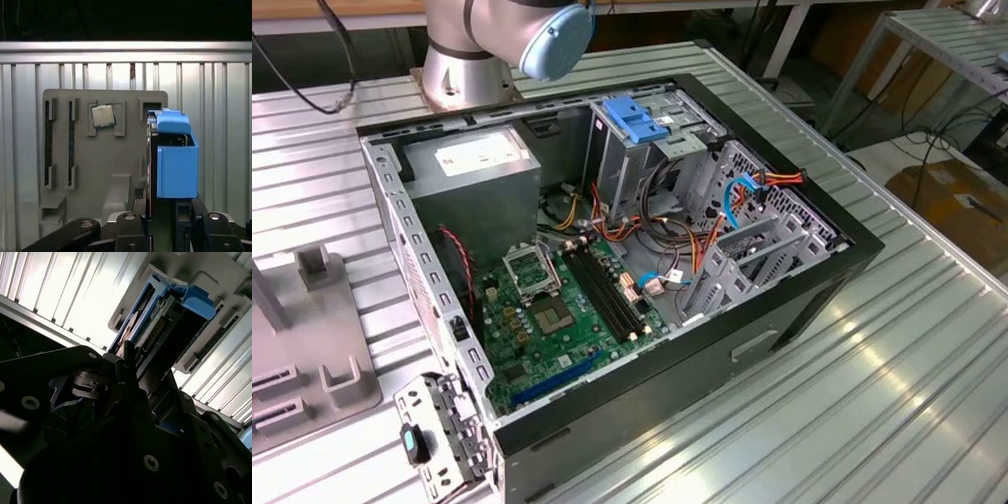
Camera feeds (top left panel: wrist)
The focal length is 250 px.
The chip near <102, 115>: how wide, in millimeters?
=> 36 mm
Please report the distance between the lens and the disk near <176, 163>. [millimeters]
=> 116 mm
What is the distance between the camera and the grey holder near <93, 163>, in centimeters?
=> 42.5 cm
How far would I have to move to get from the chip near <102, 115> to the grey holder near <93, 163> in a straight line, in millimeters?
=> 85 mm
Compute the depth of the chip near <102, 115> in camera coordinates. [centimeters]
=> 41.1 cm
